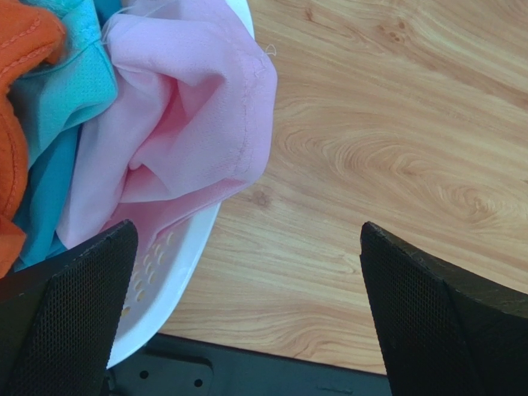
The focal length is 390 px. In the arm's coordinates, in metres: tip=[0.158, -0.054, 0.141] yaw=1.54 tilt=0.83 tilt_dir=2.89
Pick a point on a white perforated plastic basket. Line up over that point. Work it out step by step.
White perforated plastic basket: at (177, 257)
Spot straight below the gripper: (224, 214)
Error right in the image ≈ -0.023 m
Error up in the image ≈ -0.021 m
Image right, in the arm's axes = (cos(yaw), sin(yaw)) = (cos(1.54), sin(1.54)) = (0.031, 1.000)
Image up, in the arm's axes = (-sin(yaw), cos(yaw)) = (-1.000, 0.031)
Move = error right × image right + error up × image up = -0.023 × (0.031, 1.000) + (-0.021) × (-1.000, 0.031) = (0.020, -0.024) m
Target = tip + move = (0.158, -0.054) + (0.020, -0.024) = (0.178, -0.078) m
Distance to move = √(0.020² + (-0.024)²) = 0.031 m
Lined up before the move (within 0.02 m)? 0.031 ≥ 0.02, so no
